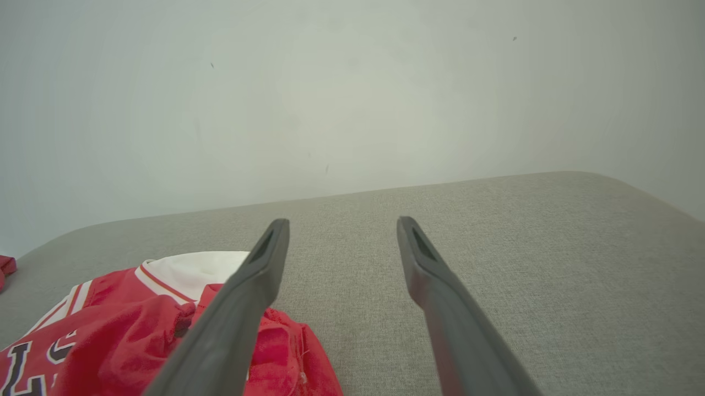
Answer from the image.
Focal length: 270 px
Between point (396, 329) and point (452, 180), which is nearer the lens? Format: JSON -> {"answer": "point (396, 329)"}
How far is point (627, 174) from where the picture was taken (inches)? Format: JSON -> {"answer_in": 22.6}
Where along the depth axis is point (355, 306), counting from the camera (inches)? Format: JSON -> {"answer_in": 9.3}
